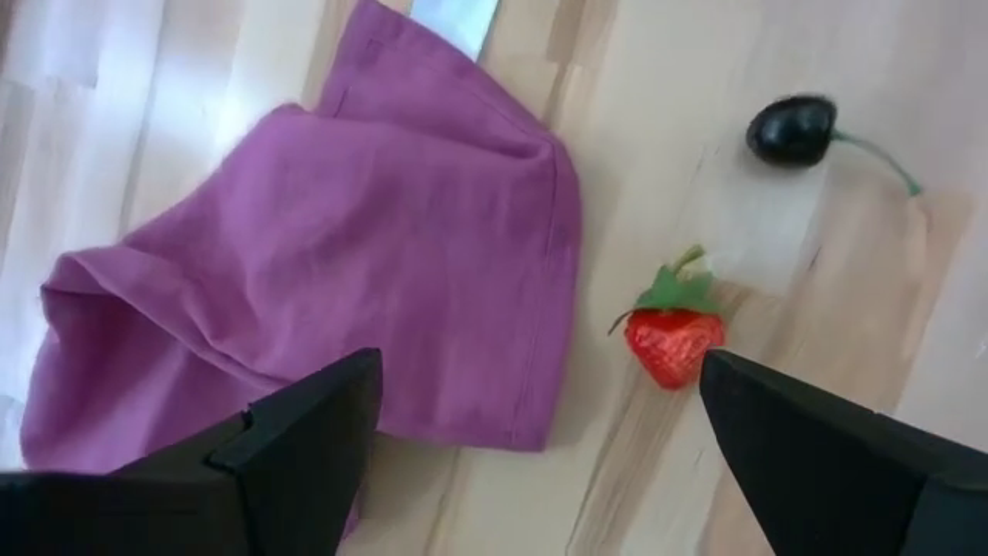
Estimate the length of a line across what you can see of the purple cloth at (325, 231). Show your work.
True span ≈ 20.8 cm
Opposite edges: (117, 242), (581, 219)
Span in the image = √((581 − 117)² + (242 − 219)²) = 465 px
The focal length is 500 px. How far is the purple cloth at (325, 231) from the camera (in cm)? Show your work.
Depth = focal length × true span ÷ span in the image = 500 × 20.8 ÷ 465 = 22.4 cm
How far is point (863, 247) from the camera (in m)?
0.183
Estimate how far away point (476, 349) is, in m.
0.205
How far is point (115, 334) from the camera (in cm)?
23.0
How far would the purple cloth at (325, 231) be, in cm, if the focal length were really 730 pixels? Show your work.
Depth = focal length × true span ÷ span in the image = 730 × 20.8 ÷ 465 = 32.7 cm
